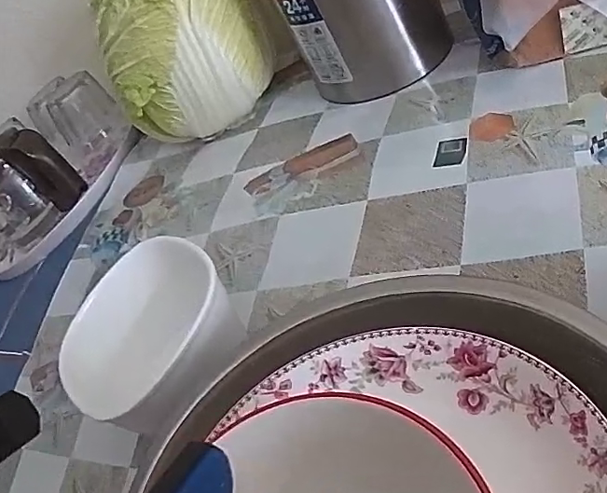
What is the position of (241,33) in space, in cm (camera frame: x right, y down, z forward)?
(-6.1, -18.0, 46.6)

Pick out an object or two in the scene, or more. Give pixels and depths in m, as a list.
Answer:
- floral-rimmed dish [547,395]: 0.174 m

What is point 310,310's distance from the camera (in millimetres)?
242

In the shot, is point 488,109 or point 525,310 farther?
point 488,109

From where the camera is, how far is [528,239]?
285mm

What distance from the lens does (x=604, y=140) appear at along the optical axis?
0.30 m

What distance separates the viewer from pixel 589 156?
0.983 ft

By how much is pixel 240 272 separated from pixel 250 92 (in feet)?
0.63

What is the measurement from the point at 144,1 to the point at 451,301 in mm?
349

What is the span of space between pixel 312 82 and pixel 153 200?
182 mm

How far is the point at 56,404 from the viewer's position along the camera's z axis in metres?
0.40

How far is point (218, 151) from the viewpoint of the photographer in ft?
1.69

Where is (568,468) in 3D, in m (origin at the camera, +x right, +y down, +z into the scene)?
(0.085, 0.075, 0.165)

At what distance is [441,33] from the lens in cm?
44.0

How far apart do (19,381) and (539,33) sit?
1.638 feet

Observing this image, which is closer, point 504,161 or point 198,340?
point 198,340

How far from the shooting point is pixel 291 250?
37.3 cm

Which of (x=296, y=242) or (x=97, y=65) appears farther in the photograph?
(x=97, y=65)
